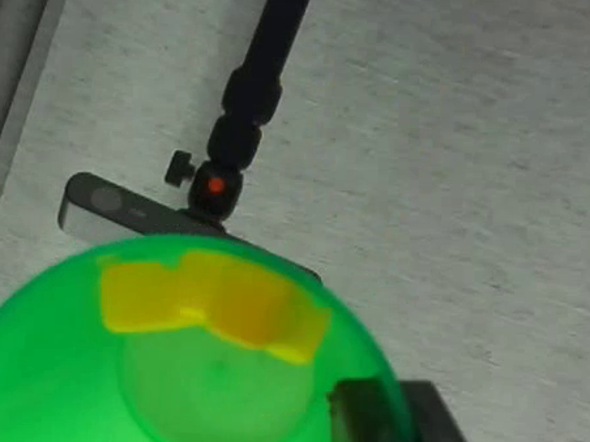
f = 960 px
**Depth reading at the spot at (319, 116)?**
109.9 cm

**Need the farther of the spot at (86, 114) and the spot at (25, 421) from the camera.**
the spot at (86, 114)

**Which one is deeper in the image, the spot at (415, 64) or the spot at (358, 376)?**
the spot at (415, 64)

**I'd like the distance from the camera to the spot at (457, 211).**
110.3 cm

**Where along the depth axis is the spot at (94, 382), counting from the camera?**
18.3 cm

